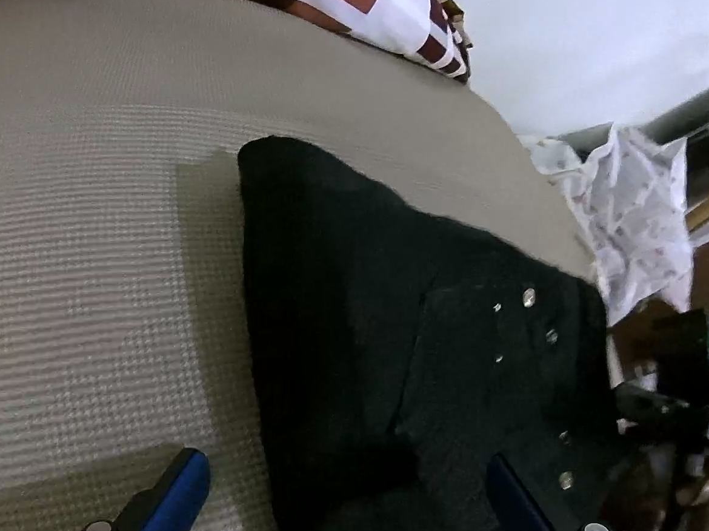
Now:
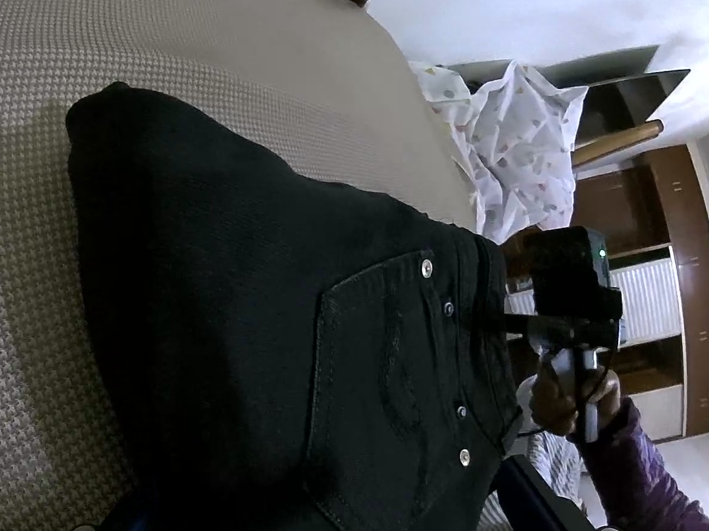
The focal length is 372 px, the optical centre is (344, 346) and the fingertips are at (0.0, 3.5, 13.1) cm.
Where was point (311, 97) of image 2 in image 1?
[424, 159]
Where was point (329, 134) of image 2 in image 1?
[441, 189]
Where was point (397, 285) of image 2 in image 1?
[499, 306]
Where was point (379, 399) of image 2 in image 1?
[475, 400]
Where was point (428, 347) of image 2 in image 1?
[529, 367]
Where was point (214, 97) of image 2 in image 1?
[343, 152]
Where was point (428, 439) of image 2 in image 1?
[526, 450]
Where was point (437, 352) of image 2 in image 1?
[539, 374]
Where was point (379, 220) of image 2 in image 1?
[481, 249]
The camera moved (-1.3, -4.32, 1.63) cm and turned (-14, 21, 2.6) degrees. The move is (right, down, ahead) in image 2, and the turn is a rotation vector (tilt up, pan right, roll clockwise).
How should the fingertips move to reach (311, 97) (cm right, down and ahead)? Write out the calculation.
Same point in image 1: (424, 159)
Lens distortion: too large to triangulate
Depth ≈ 22.7 cm
Right of the camera ≈ -2.4 cm
Down from the camera ≈ -18.2 cm
From the fingertips = (right, down, depth) - fingertips = (-2.4, -18.2, 22.7) - (0.0, 3.5, 13.1) = (-2.4, -21.7, 9.6) cm
Between the fingers? no
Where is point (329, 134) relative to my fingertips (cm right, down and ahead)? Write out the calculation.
Same point in image 1: (441, 189)
Lens distortion: too large to triangulate
Depth ≈ 23.9 cm
Right of the camera ≈ -1.1 cm
Down from the camera ≈ -15.4 cm
From the fingertips = (right, down, depth) - fingertips = (-1.1, -15.4, 23.9) - (0.0, 3.5, 13.1) = (-1.1, -18.9, 10.8) cm
Between the fingers? no
